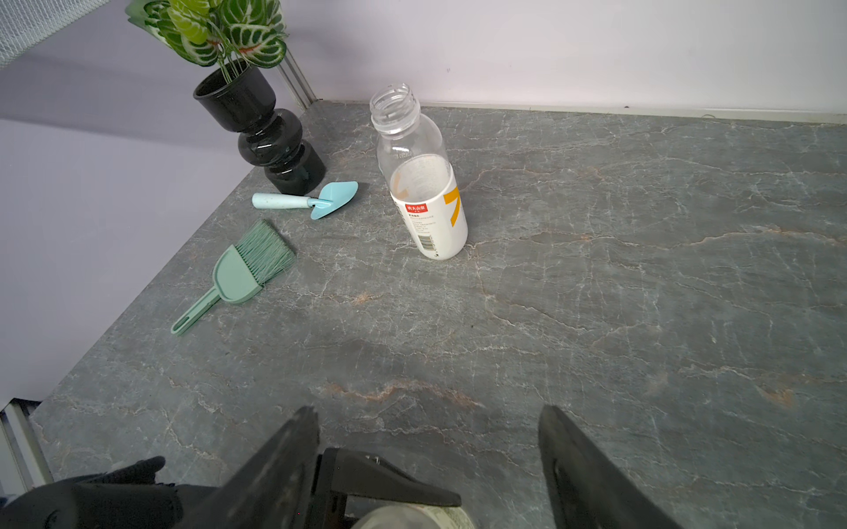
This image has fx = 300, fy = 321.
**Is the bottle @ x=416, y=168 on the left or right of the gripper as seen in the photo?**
Pretty sure it's left.

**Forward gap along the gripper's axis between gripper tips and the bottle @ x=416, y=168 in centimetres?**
20.7 centimeters ahead.

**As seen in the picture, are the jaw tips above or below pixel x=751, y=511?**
The jaw tips appear above pixel x=751, y=511 in the picture.

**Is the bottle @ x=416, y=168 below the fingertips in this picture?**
No.

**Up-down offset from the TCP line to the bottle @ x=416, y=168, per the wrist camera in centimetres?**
Move 3.6 centimeters up.

